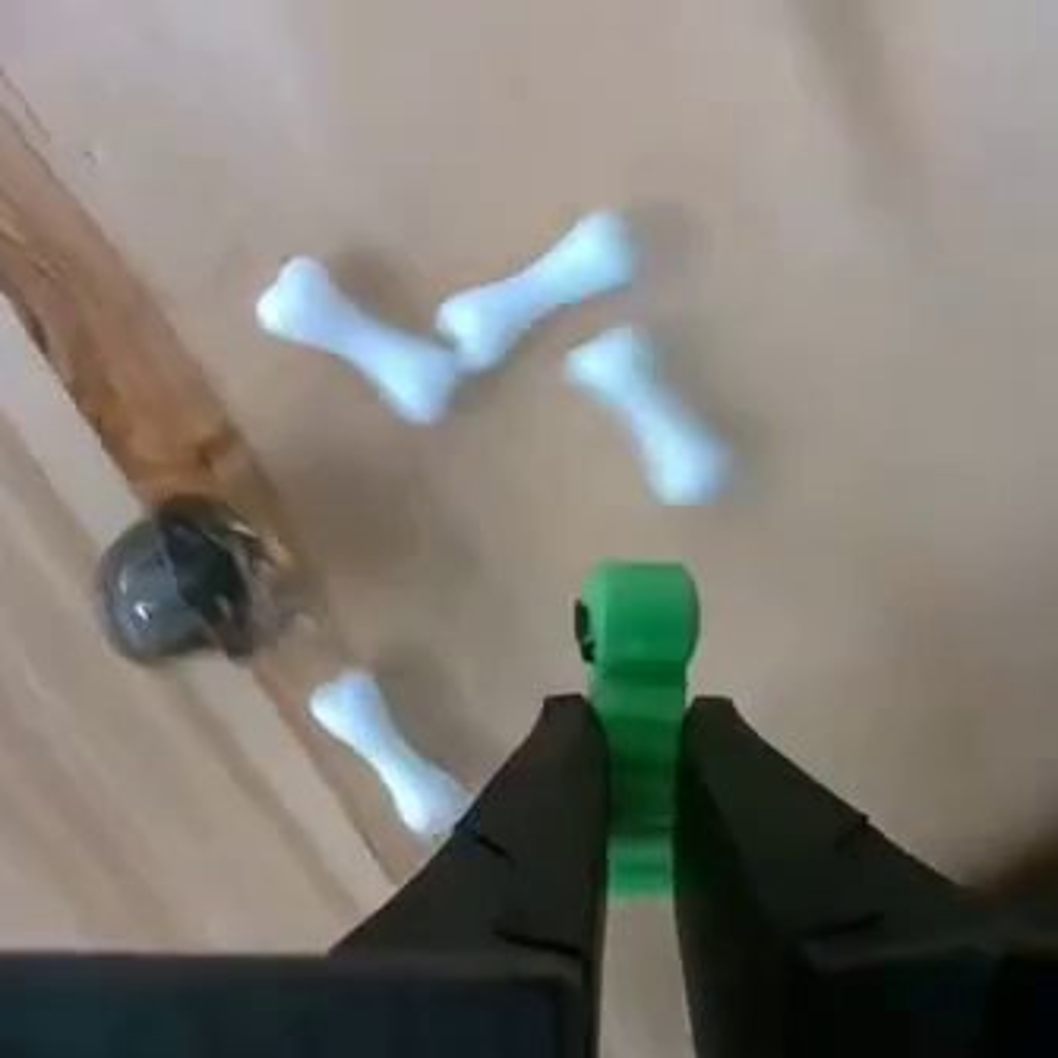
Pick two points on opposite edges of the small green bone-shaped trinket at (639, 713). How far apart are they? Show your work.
Physical size: about 3.4 cm
Endpoints: (639, 560), (639, 901)
Size in pixels = 901 - 560 = 341 px
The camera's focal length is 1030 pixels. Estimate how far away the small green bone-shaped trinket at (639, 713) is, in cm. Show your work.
Depth = focal length * physical size / size in pixels = 1030 * 3.4 / 341 = 10.3 cm
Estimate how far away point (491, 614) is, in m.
0.140
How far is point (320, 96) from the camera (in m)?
0.122
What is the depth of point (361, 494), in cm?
13.4
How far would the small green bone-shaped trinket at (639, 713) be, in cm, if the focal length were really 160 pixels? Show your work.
Depth = focal length * physical size / size in pixels = 160 * 3.4 / 341 = 1.6 cm
